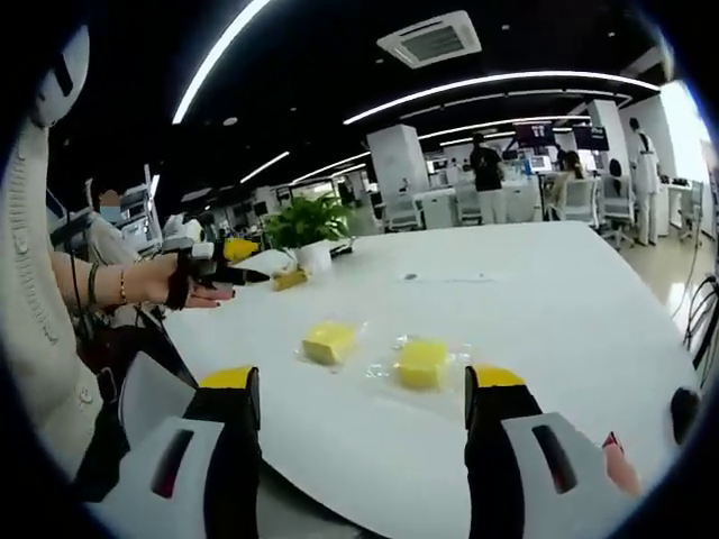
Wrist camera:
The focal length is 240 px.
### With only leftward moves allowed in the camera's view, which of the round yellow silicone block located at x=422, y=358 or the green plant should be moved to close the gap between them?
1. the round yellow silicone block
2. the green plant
1

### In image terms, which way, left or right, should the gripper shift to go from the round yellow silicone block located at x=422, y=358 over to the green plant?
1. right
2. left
2

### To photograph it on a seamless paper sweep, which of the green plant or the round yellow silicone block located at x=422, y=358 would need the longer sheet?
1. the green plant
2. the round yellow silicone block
1

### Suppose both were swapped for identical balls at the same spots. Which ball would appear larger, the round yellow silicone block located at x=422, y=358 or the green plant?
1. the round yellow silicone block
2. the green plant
1

